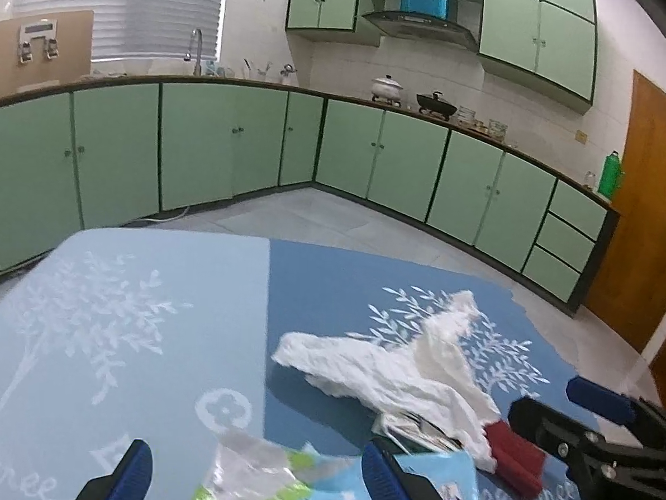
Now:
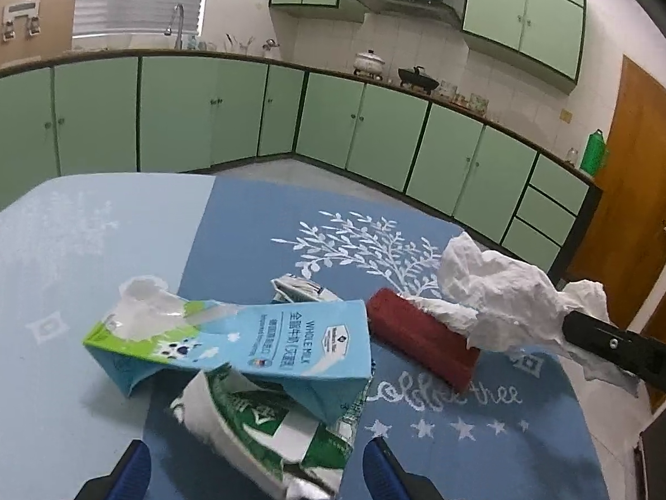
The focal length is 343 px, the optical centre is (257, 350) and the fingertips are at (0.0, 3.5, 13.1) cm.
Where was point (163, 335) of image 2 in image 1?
[276, 499]
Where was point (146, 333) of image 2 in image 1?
[256, 497]
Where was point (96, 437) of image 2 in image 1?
out of view
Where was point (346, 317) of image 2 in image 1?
[456, 473]
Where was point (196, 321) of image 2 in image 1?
[307, 478]
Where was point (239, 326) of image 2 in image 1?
[353, 484]
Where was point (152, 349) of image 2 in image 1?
out of view
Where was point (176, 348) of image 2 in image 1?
out of view
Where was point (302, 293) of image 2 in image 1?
[409, 437]
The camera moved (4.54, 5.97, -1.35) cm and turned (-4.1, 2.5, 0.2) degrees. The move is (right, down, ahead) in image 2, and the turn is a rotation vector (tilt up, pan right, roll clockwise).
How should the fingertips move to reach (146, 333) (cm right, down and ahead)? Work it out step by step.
In image 1: (256, 497)
Lens distortion: too large to triangulate
Depth ≈ 14.5 cm
Right of the camera ≈ -4.9 cm
Down from the camera ≈ -0.8 cm
From the fingertips = (right, down, depth) - fingertips = (-4.9, -0.8, 14.5) - (0.0, 3.5, 13.1) = (-4.9, -4.3, 1.4) cm
Between the fingers? no
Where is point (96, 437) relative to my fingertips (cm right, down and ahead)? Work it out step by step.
In image 1: out of view, so can't triangulate
Depth ≈ 13.9 cm
Right of the camera ≈ -7.2 cm
Down from the camera ≈ 3.9 cm
From the fingertips = (right, down, depth) - fingertips = (-7.2, 3.9, 13.9) - (0.0, 3.5, 13.1) = (-7.2, 0.4, 0.8) cm
Between the fingers? no
